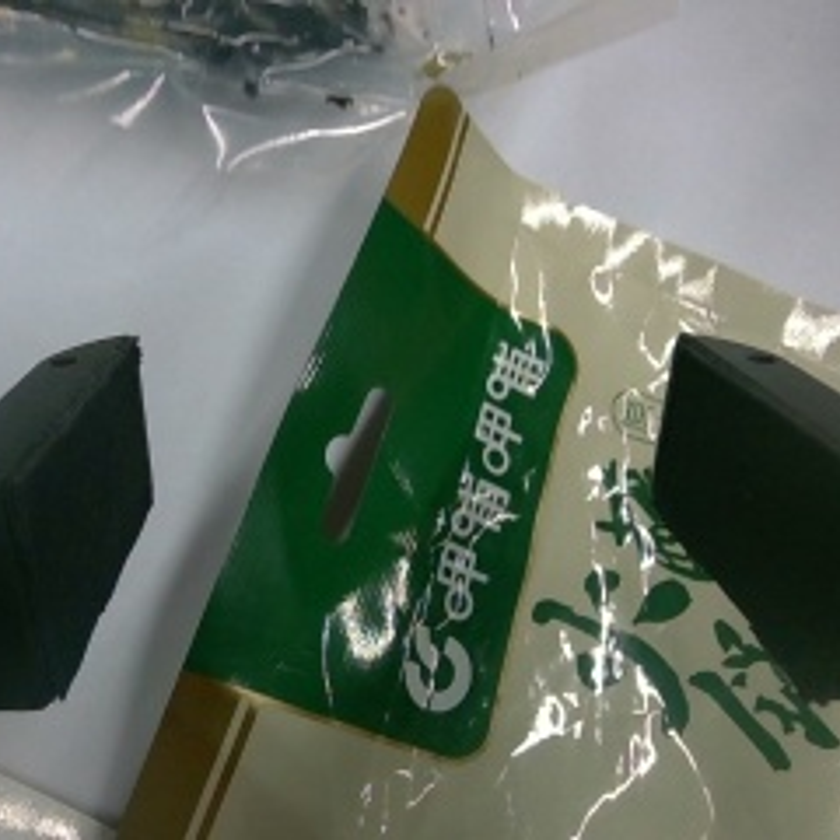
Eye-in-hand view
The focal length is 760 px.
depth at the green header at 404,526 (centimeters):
11.6
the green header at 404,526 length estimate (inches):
2.9
